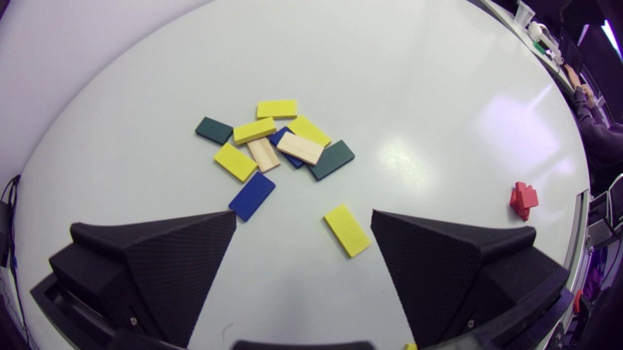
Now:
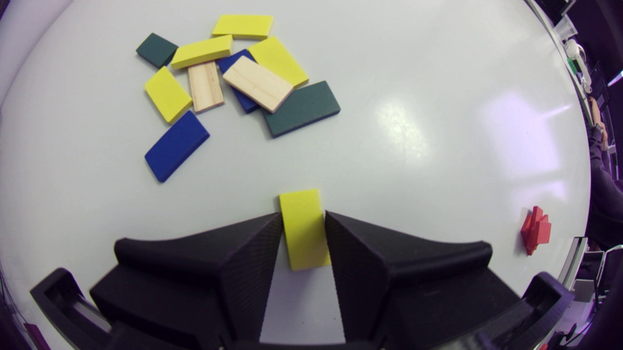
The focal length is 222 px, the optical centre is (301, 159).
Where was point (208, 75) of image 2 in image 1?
[264, 147]
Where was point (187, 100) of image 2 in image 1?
[254, 165]
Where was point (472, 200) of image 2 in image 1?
[458, 192]
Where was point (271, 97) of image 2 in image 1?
[312, 156]
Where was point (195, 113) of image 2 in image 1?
[262, 173]
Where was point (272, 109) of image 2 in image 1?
[315, 163]
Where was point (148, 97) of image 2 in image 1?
[219, 165]
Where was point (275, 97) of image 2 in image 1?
[315, 156]
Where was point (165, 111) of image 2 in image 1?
[238, 174]
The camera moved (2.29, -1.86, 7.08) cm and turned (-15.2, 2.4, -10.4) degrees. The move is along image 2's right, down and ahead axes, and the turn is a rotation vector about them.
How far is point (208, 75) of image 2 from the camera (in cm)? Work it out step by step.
Same point in image 1: (264, 147)
Lens distortion: too large to triangulate
Estimated depth ≈ 12.4 cm
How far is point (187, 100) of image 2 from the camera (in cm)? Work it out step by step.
Same point in image 1: (254, 165)
Lens distortion: too large to triangulate
Estimated depth ≈ 11.9 cm
